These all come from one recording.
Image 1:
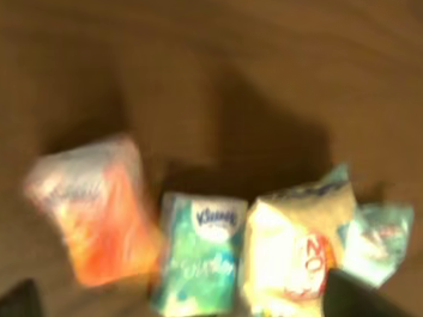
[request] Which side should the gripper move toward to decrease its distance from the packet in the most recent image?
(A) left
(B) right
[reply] A
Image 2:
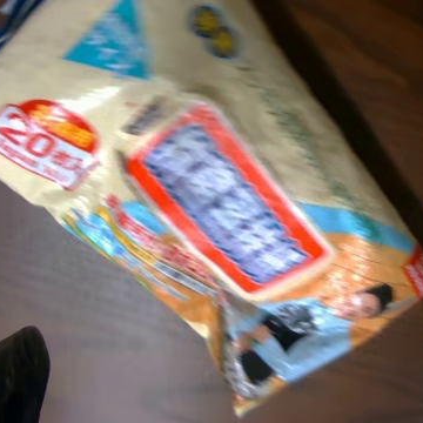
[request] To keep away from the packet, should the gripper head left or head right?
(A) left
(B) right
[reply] B
